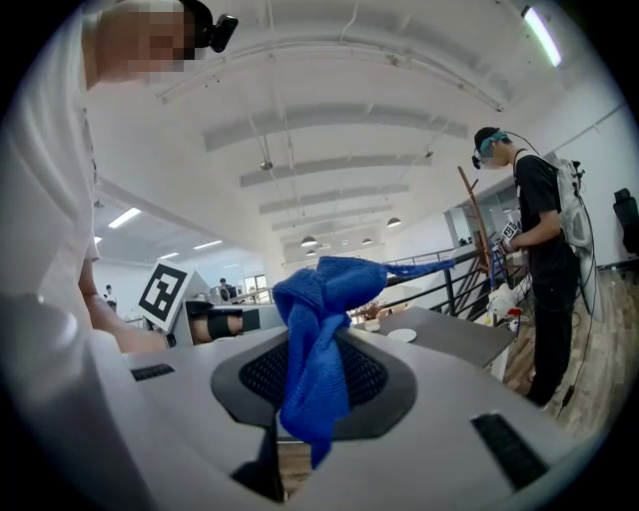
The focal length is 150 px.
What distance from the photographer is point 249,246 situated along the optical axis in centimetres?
381.3

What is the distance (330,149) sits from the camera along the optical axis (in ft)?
9.668

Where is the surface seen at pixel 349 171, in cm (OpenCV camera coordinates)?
(84.7, -227.4, 380.6)

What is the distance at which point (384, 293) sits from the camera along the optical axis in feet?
24.671

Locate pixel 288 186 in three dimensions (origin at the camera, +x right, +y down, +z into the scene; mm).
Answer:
(-865, -1892, 3964)

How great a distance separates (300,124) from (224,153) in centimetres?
153.1

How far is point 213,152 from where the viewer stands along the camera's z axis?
212.8 centimetres

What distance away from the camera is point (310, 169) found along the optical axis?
341.4 cm

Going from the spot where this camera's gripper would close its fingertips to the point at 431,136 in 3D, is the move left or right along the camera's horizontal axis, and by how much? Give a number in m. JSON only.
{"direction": "right", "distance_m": 2.665}

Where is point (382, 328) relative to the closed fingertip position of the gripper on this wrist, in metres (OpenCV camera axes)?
(0.402, 0.413, 0.734)

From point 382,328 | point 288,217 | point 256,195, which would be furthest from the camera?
point 288,217

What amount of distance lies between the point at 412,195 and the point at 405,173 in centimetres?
121.9

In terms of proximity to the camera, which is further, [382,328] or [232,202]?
[232,202]

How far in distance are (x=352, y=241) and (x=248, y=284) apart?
18.136 feet

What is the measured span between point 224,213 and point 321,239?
18.363 ft

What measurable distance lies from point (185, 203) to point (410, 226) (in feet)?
22.833

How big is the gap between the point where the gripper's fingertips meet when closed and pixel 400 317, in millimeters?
1077

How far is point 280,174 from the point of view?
3.351 meters

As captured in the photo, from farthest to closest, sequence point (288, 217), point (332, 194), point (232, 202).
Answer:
point (288, 217), point (332, 194), point (232, 202)

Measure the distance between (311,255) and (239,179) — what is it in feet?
16.443

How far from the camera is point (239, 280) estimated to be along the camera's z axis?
5.291 meters

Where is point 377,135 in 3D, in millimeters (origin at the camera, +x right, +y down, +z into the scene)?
(1253, -2532, 2615)

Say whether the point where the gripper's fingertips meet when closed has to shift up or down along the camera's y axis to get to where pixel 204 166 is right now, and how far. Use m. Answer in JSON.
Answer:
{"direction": "up", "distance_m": 1.586}

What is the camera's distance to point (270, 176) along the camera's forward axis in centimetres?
338.7

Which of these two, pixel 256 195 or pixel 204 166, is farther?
pixel 256 195

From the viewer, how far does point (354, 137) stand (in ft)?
8.703

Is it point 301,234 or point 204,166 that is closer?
point 204,166
